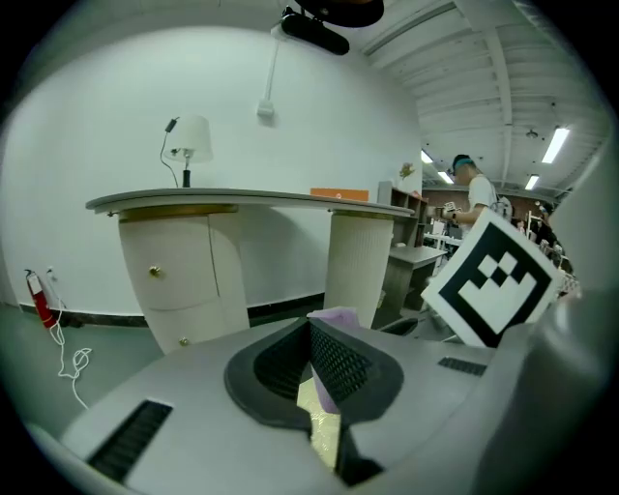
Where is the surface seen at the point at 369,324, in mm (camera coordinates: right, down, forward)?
(339, 418, 701)

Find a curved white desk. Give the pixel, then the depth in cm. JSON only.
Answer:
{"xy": [242, 200], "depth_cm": 28.6}

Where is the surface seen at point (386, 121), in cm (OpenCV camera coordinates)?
(76.9, -122.0, 105.5)

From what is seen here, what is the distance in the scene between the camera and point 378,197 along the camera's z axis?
118.0 cm

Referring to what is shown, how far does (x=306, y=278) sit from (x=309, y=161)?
2.632 feet

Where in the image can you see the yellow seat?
[324,425]

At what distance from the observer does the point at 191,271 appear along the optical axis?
296 millimetres

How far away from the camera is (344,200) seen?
0.395 m

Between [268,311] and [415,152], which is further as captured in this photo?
[415,152]

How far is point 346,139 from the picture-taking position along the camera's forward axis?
0.929 meters

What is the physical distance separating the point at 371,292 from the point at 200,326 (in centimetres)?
65.7

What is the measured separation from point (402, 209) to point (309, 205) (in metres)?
0.348

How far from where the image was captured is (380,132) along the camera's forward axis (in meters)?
1.052

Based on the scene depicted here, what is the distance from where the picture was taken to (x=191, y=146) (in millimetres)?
407

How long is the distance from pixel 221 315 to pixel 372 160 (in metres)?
1.424

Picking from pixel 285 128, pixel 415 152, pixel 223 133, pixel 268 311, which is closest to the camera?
pixel 223 133

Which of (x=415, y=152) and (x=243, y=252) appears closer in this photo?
(x=243, y=252)

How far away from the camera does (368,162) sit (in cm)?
106.1

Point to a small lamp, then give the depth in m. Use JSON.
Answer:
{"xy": [192, 140], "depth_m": 0.404}

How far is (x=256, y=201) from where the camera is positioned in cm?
30.3
